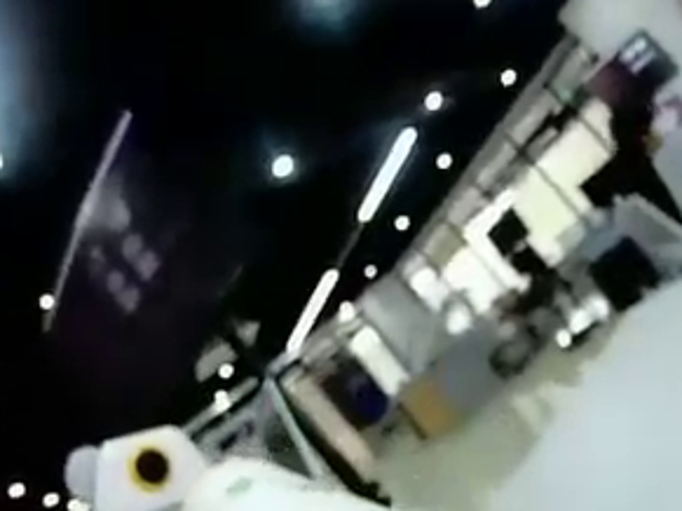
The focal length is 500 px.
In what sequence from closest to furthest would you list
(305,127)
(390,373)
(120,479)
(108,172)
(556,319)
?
(120,479) < (108,172) < (305,127) < (556,319) < (390,373)

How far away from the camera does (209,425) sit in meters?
6.11

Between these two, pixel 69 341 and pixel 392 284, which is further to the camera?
pixel 392 284

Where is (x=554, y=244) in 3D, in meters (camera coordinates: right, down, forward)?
(2.360, -0.226, 5.209)

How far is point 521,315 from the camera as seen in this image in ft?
17.00

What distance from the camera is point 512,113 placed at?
5.46 m

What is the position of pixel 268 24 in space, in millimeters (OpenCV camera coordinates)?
(-358, -1361, 2654)

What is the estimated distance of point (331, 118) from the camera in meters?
3.75

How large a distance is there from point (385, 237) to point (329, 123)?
2206mm

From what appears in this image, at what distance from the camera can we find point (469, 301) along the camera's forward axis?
5.37m

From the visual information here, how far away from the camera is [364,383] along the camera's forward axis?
5.58 metres

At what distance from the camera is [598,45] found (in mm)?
4282

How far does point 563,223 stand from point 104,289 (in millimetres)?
5252

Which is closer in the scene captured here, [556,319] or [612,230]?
[612,230]

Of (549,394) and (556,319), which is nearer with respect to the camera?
(549,394)

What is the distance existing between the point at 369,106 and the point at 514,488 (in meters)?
3.58

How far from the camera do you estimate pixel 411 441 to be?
5430mm

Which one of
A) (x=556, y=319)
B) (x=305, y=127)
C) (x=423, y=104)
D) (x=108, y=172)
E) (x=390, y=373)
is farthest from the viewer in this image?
(x=390, y=373)

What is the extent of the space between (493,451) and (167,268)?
3.69m

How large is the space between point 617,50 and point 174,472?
3.18 metres

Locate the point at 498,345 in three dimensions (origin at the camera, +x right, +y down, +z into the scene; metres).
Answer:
(1.731, 0.909, 5.215)

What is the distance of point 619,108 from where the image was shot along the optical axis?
255.4 cm

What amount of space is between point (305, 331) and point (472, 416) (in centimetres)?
217.3
